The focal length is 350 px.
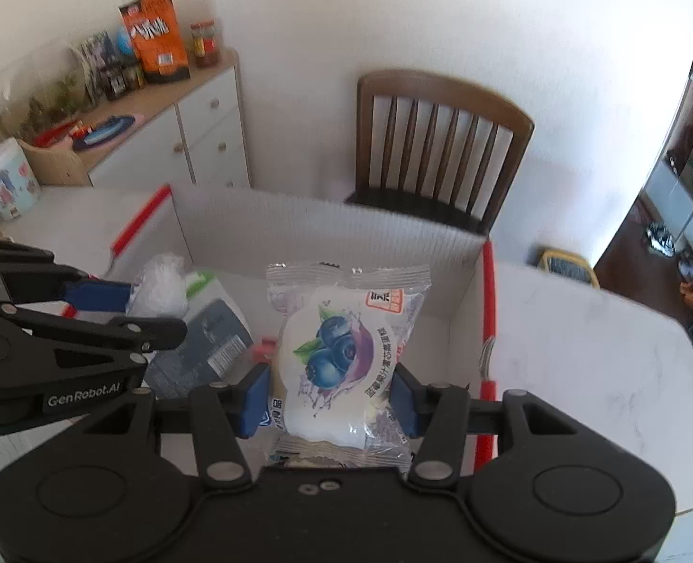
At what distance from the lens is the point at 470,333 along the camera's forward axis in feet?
0.795

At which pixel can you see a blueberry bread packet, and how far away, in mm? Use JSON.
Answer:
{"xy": [339, 357], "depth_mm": 136}

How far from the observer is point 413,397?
0.340ft

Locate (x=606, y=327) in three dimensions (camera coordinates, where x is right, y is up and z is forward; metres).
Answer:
(0.312, -0.053, 0.336)

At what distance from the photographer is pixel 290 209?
27.7 cm

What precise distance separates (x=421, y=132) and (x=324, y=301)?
88.3cm

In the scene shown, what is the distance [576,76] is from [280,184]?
39.51 inches

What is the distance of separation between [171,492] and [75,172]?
2.065 ft

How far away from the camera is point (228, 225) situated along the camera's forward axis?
305 mm

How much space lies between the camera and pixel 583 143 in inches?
31.46

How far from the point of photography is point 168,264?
0.191 m

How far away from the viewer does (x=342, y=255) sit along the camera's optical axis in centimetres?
29.9

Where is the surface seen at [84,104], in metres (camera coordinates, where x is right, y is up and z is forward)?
(-0.629, 0.435, 0.600)

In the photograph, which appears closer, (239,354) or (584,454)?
(584,454)

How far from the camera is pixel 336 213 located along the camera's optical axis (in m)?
0.270

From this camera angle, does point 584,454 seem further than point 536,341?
No

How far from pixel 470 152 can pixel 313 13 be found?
560 mm

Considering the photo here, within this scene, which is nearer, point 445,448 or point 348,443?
point 445,448
